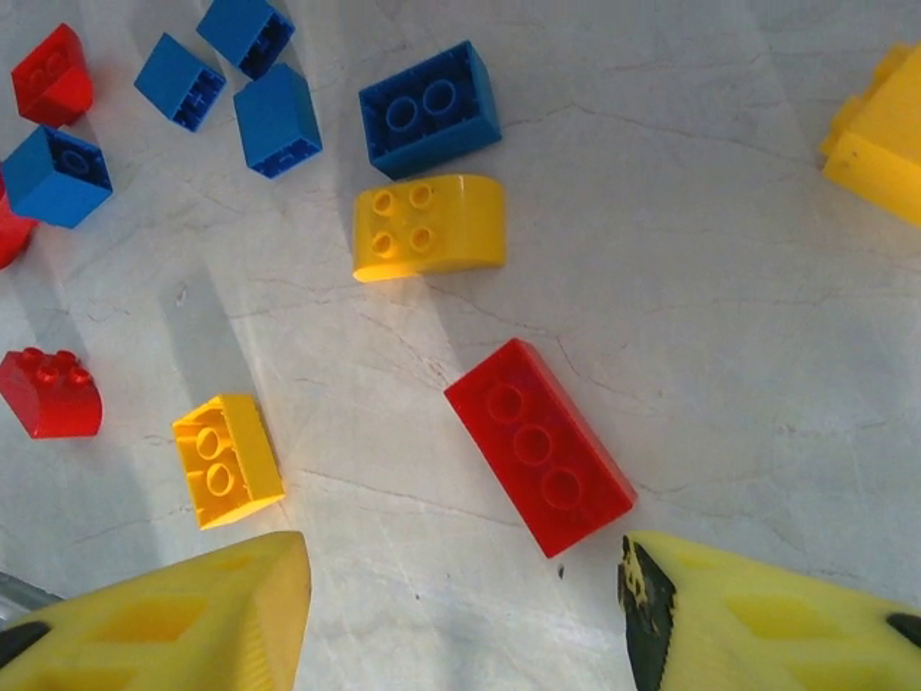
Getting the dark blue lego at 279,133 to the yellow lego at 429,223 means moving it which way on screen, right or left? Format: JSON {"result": "right"}
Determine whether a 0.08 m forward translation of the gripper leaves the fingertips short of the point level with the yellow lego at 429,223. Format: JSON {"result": true}
